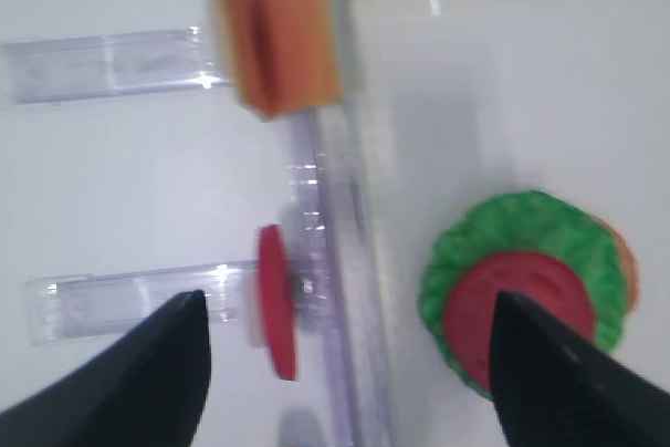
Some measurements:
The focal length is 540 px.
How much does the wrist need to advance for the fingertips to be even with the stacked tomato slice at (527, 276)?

0.160 metres

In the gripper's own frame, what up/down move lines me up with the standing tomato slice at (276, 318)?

0.077 metres down

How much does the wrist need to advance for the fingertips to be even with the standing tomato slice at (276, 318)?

0.107 metres

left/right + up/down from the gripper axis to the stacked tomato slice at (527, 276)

0.103 metres right, 0.087 metres down

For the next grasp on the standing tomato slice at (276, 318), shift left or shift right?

Left

